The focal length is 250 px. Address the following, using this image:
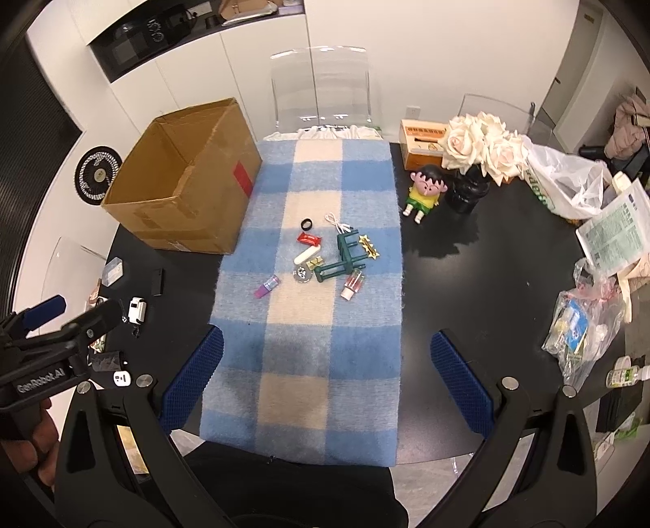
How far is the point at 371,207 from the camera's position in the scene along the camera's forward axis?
1.817ft

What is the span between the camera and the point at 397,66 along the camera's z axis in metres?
0.97

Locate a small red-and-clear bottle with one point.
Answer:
[352,284]

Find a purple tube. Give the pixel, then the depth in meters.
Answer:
[266,286], 0.483 meters

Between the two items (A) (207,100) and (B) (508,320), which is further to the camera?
(A) (207,100)

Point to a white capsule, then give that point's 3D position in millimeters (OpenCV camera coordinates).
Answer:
(307, 255), at (-38, -3, 513)

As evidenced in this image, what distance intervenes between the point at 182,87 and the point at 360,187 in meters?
1.30

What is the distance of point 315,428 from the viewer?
0.38m

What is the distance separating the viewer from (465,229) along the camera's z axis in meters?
0.52

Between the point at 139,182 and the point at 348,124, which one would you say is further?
the point at 348,124

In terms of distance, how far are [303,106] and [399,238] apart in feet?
3.74

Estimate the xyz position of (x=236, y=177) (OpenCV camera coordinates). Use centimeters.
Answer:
(-19.6, -17.5, 50.4)

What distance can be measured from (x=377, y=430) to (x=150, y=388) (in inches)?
17.32

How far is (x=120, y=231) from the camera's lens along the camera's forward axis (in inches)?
24.20

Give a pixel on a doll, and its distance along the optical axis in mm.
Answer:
(425, 193), 495 mm

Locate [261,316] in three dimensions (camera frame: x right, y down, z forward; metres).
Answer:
(-0.128, 0.117, 0.476)

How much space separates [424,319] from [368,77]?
1045 millimetres

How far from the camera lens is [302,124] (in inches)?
43.18

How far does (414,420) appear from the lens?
37.3 centimetres

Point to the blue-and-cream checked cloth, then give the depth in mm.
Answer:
[317, 345], 446 mm

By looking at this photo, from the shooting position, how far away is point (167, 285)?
20.53 inches

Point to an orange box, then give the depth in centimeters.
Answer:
[422, 142], 55.0 centimeters
